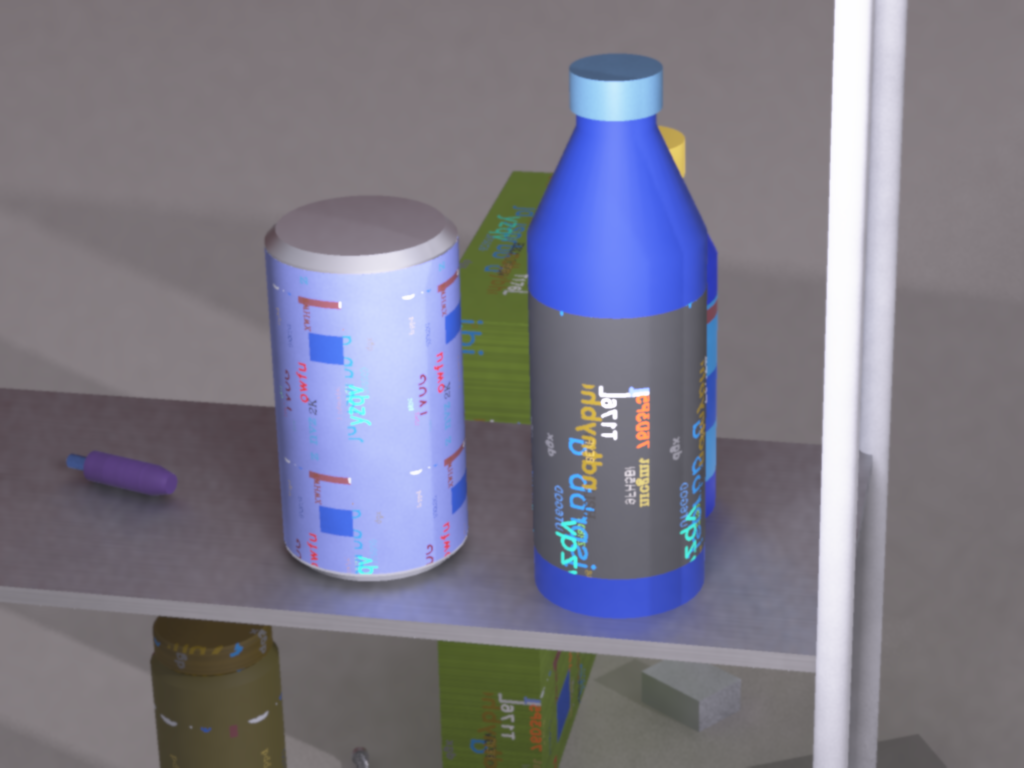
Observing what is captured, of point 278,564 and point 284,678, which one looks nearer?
point 278,564

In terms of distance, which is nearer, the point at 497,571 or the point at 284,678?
the point at 497,571

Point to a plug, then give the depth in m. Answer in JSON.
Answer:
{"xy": [124, 473], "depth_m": 0.959}

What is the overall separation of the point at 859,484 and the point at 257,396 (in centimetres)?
90.5

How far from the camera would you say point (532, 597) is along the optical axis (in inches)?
34.79

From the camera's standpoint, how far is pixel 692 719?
1393 mm

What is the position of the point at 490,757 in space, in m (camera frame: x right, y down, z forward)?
(-0.011, 0.191, 1.315)

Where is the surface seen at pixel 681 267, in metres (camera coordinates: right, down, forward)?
(0.054, -0.037, 0.825)

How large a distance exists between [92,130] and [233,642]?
122.8cm

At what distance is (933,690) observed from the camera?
1426mm

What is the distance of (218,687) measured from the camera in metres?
1.20

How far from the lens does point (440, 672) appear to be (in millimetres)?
1300

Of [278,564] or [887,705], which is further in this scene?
[887,705]

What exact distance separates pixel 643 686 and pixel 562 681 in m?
0.07

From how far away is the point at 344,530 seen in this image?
885mm

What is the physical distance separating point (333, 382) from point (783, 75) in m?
1.65

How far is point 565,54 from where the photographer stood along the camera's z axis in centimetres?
253.2

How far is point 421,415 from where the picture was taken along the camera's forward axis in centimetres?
87.3

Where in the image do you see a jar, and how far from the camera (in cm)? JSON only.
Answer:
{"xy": [217, 694], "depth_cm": 120.4}
